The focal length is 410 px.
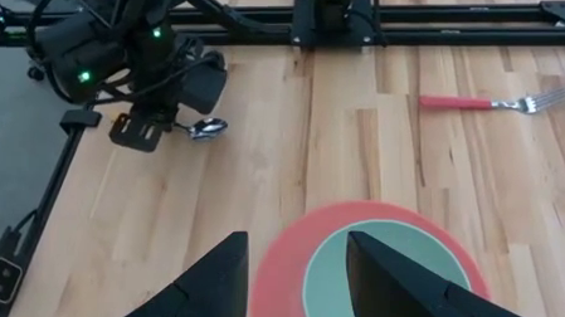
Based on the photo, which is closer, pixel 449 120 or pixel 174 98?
pixel 174 98

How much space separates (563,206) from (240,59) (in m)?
0.482

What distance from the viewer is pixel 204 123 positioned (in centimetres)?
55.8

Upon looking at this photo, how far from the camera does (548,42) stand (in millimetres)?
643

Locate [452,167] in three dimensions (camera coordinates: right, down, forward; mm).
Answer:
(216, 13, 527)

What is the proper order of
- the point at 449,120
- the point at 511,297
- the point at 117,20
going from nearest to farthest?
the point at 117,20 < the point at 511,297 < the point at 449,120

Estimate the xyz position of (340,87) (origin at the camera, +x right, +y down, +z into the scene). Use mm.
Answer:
(85, -104, 612)

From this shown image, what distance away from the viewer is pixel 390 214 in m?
0.482

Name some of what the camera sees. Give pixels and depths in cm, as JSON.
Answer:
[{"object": "plate", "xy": [287, 277], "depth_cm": 44.8}]

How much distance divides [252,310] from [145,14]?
32.0cm

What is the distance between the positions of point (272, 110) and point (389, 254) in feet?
1.681

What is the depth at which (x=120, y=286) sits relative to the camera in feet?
1.494

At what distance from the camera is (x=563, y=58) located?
626mm

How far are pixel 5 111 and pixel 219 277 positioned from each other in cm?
203.1

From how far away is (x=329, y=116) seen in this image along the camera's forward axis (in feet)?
1.911

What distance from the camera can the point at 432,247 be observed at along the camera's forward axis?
399 mm

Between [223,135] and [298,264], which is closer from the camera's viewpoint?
[298,264]

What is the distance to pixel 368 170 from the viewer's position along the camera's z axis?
0.530 meters
